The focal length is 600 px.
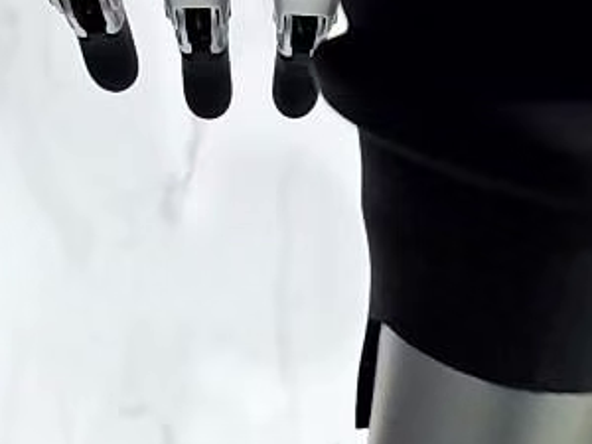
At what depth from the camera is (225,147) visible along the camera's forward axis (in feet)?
1.31

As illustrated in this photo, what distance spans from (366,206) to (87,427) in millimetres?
268

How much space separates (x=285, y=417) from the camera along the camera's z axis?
1.314 ft

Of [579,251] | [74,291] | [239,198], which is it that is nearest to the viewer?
[579,251]

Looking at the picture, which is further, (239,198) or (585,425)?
(239,198)

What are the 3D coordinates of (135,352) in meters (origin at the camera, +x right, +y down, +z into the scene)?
(-0.085, 0.069, 0.325)

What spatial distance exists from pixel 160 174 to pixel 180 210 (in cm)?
2.4

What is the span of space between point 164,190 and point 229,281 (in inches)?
2.88

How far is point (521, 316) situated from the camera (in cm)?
6.1

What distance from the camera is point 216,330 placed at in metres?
0.37

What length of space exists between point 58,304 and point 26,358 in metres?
0.03

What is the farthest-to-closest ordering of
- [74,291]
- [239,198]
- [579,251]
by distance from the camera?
[239,198], [74,291], [579,251]

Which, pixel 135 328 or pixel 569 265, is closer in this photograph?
pixel 569 265

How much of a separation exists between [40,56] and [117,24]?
17.0cm

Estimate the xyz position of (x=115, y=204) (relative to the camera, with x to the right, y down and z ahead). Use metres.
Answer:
(-0.098, -0.010, 0.330)

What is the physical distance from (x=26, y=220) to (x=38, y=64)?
8.1cm

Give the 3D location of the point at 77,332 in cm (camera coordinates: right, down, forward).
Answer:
(-10.7, 5.4, 30.2)

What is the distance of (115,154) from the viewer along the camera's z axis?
0.33 meters

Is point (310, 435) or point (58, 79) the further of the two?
point (310, 435)

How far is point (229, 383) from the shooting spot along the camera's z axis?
372 mm

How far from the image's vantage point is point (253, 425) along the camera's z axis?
14.96 inches

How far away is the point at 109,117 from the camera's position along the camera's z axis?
1.095 feet

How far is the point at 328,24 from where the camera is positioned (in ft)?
0.49
